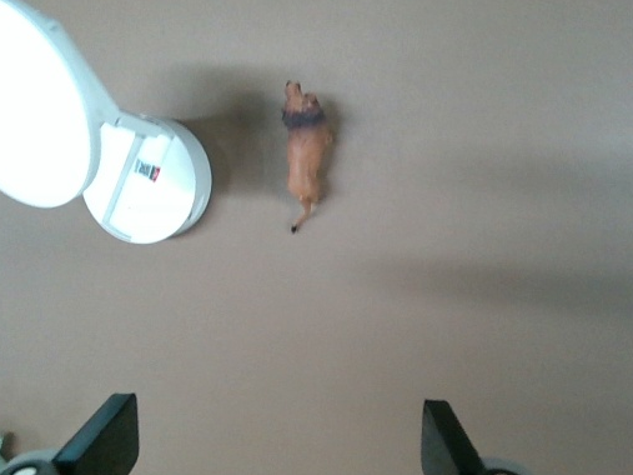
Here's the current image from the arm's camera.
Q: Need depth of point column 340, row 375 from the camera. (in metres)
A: 0.477
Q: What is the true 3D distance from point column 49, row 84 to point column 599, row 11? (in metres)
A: 0.397
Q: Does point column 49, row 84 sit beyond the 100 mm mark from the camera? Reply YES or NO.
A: YES.
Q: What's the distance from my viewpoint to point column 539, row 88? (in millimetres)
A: 399
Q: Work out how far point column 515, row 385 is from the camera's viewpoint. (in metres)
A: 0.447
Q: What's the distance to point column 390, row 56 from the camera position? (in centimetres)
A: 41.6
